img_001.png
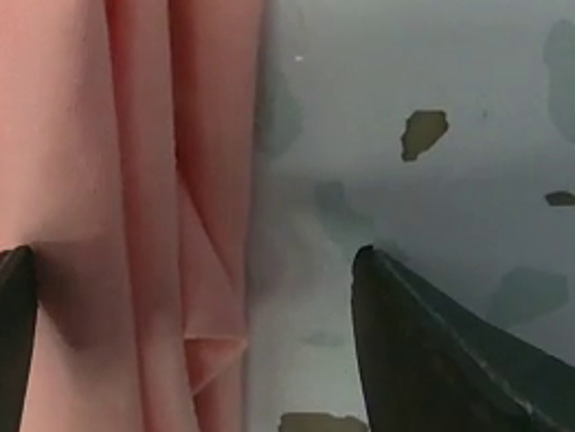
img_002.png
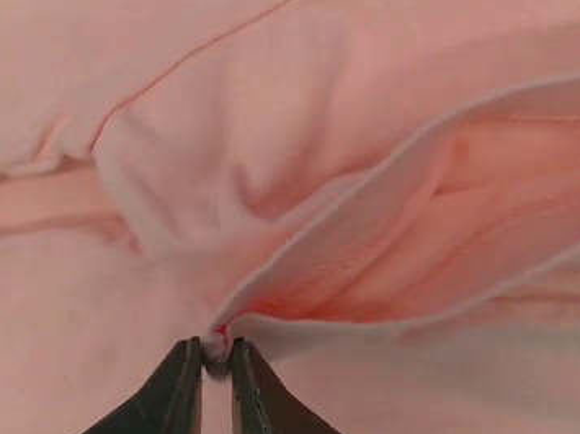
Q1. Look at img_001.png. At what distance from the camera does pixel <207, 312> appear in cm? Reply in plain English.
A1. Roughly 15.9 cm from the viewpoint.

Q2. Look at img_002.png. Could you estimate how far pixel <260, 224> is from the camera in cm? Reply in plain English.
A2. Pixel <260, 224> sits about 17.1 cm away.

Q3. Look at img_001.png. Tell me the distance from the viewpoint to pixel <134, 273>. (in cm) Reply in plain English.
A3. Approximately 15.1 cm.

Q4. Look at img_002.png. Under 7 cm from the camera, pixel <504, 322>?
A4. no

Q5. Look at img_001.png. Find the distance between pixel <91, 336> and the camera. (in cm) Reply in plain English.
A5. Estimated at 15.1 cm.

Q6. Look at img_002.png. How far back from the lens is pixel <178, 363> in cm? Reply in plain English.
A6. Its depth is about 12.3 cm.

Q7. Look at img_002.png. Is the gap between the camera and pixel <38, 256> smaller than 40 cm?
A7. yes

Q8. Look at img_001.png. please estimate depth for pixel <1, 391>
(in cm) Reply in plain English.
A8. I'd estimate 12.1 cm.

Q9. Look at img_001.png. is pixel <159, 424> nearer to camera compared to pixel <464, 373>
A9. no

